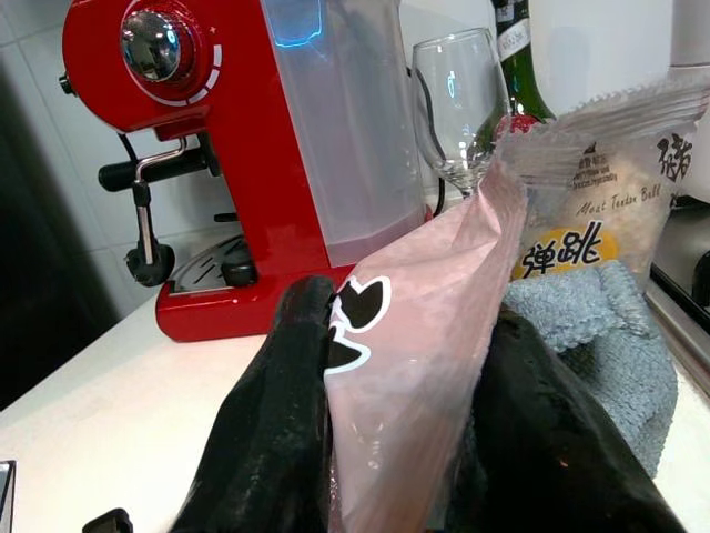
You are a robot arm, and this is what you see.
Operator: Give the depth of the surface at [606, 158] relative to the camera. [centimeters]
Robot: around 9.3 centimeters
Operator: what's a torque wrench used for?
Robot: it's used to tighten bolts or nuts to a specific torque.
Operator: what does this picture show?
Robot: it shows a gripper's black fingers holding a pink plastic packet on a kitchen counter with a red coffee machine behind it.
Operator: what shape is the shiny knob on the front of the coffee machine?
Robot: it's round.
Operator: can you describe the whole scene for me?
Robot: a black gripper is holding a pinkish plastic packet over a white countertop. behind it there's a red espresso machine with a clear water tank, plus a wine glass and a green bottle. on the right there's a grey cloth and a clear bag labelled meat tendon ball.
